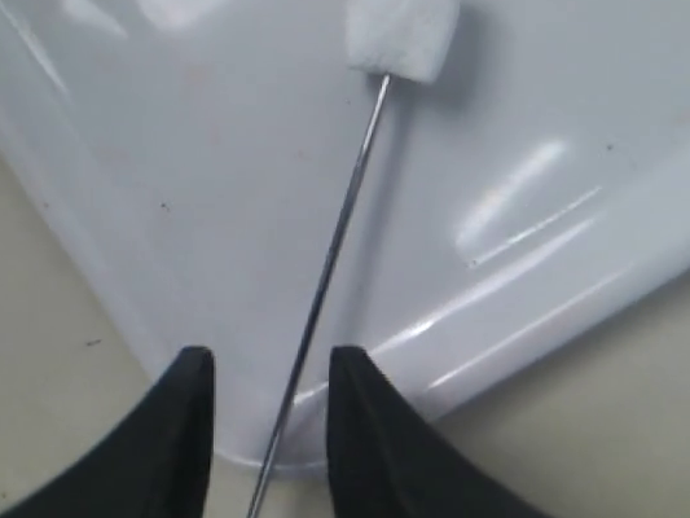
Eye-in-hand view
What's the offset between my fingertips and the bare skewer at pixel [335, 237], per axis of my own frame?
right by 1.5 centimetres, up by 1.8 centimetres, forward by 3.4 centimetres

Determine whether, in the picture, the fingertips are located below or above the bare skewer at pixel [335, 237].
below

